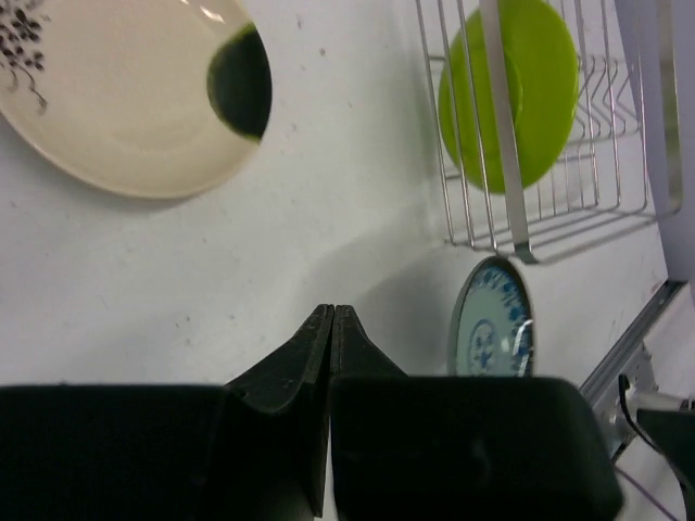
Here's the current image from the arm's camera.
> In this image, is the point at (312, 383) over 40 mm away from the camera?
yes
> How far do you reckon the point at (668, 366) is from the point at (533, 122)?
652 mm
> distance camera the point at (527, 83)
292 mm
